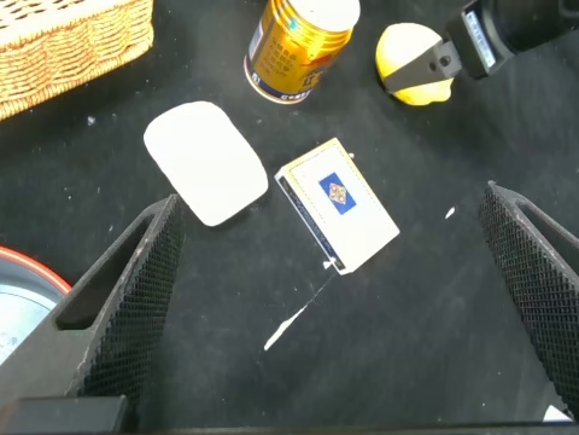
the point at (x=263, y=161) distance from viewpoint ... 31 cm
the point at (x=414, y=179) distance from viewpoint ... 37 cm
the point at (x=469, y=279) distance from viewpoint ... 36 cm
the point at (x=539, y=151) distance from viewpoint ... 46 cm
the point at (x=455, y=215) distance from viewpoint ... 37 cm
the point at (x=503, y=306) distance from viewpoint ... 36 cm
